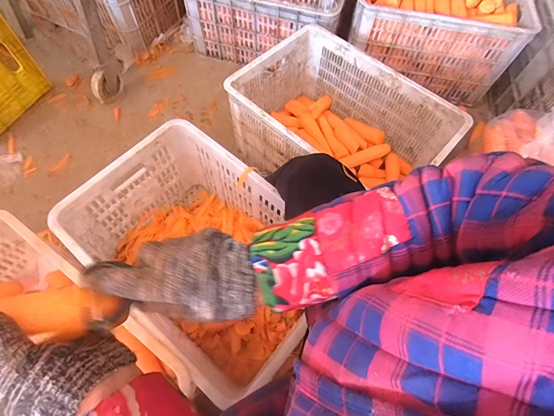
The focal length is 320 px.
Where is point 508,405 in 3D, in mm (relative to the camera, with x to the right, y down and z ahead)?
(112, 96, 154)

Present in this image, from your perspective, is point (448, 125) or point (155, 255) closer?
point (155, 255)

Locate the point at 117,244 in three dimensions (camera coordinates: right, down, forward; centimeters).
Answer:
(-41.2, 9.4, 82.1)

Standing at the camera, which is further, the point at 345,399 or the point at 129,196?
the point at 129,196

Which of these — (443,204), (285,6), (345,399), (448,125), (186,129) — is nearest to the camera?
(345,399)

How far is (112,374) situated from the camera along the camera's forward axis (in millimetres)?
237

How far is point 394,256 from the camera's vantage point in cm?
28.2

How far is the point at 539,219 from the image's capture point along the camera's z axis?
0.662 ft

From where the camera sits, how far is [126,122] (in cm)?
106.8

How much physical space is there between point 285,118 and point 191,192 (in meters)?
0.372

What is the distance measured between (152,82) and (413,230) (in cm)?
117.1

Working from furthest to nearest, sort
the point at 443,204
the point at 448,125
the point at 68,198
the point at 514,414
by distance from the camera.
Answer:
the point at 448,125, the point at 68,198, the point at 443,204, the point at 514,414

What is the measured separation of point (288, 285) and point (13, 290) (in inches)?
28.99

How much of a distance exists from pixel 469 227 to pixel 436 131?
2.305ft

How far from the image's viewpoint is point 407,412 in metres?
0.183

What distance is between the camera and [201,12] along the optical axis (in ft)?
3.500

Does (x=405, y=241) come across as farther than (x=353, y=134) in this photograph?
No

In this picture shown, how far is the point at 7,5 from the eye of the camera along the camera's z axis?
956mm

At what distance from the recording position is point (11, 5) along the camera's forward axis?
0.955 metres

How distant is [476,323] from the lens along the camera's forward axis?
15.7 cm

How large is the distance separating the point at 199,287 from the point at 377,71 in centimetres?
81.3

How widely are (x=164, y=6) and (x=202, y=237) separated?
1.255 meters

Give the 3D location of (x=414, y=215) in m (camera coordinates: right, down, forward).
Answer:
(0.118, 0.006, 0.274)
